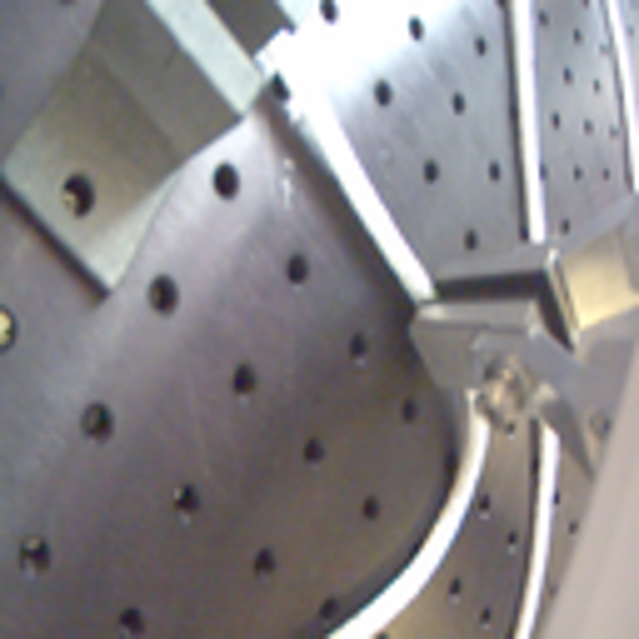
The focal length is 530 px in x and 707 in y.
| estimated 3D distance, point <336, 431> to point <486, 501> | 3.1 inches |
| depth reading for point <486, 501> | 7.4 inches |
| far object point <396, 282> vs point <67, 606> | Point <396, 282> |
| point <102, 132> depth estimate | 3.9 inches |
